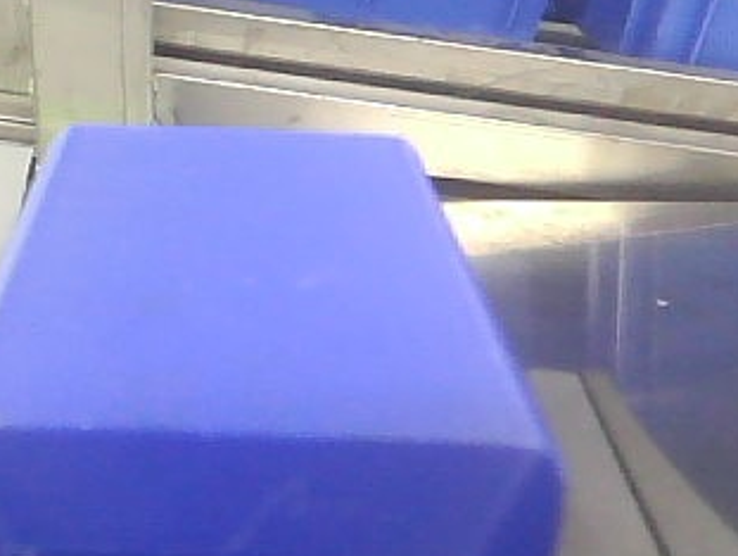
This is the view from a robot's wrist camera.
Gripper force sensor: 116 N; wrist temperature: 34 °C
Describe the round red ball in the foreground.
The large object in the foreground is not a round red ball but a blue, box-shaped block.
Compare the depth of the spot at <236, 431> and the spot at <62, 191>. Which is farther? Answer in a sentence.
Ranking the spot at <236, 431> and the spot at <62, 191> by depth, the farther comes out as the spot at <62, 191>.
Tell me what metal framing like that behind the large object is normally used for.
Metal framing is normally used to support or hold together a structure such as a workstation or shelf.
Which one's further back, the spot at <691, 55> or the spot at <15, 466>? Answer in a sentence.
In this photo, of the spot at <691, 55> and the spot at <15, 466>, the more distant one is the spot at <691, 55>.
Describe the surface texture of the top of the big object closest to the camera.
Its top looks smooth and plain, with only a few faint pale marks near the middle.
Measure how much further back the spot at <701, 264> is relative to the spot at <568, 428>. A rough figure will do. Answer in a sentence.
Subtracting the depth of the spot at <568, 428> from that of the spot at <701, 264> gives 21 inches.
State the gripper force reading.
The gripper force reading is 116 N.
